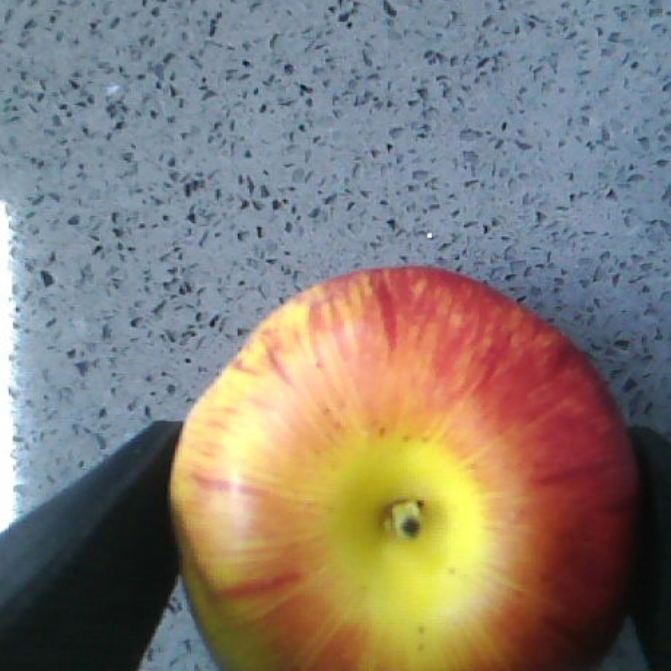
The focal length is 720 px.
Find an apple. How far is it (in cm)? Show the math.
Position in the image: (406, 477)
Opposite edges: (174, 468), (635, 468)
Apparent size = 635 − 174 = 461 px
Actual size ≈ 6.1 cm
Distance = focal length × actual size / apparent size = 720 × 6.1 / 461 = 9.5 cm
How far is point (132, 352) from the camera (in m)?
0.156
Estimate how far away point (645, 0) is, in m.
0.168
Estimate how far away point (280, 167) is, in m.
0.162
